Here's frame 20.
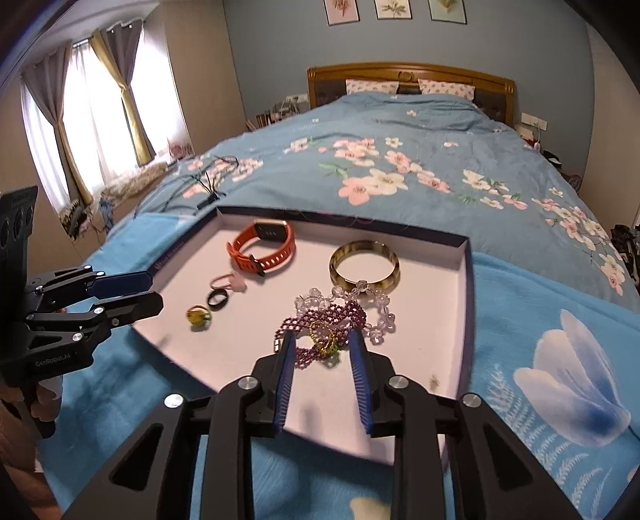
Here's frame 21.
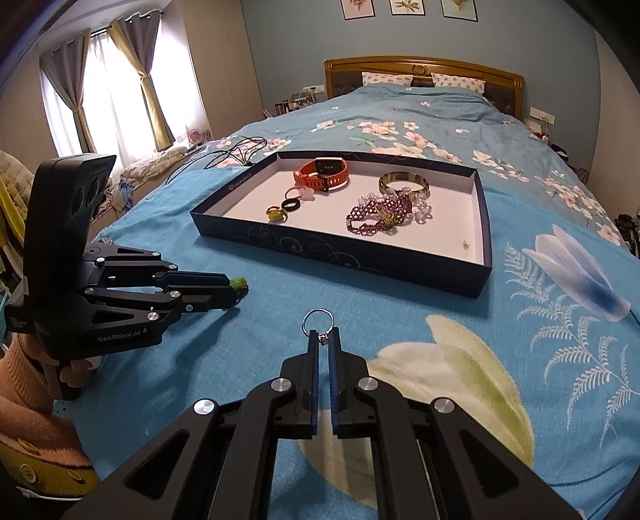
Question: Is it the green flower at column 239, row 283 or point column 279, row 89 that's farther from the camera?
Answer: point column 279, row 89

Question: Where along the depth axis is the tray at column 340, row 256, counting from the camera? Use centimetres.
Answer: 18.8

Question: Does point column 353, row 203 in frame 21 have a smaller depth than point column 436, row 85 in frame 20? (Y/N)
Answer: Y

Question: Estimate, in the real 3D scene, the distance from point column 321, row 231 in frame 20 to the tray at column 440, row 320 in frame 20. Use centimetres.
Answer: 14.3

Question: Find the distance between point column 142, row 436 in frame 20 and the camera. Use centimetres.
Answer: 4.4

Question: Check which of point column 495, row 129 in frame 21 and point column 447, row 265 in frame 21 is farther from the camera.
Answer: point column 495, row 129 in frame 21

